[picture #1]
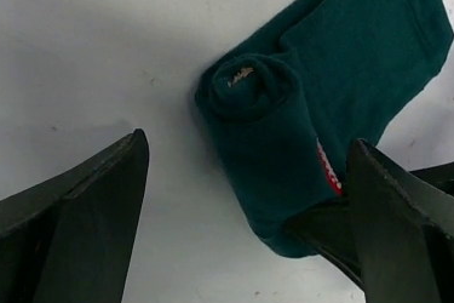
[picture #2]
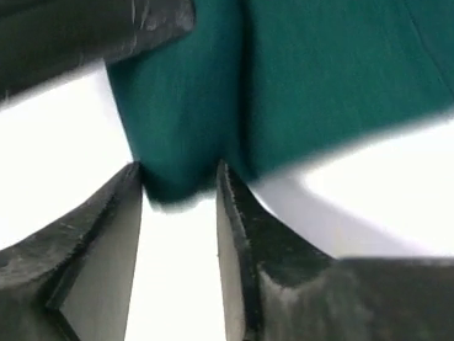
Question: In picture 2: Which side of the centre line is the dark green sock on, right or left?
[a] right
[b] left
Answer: a

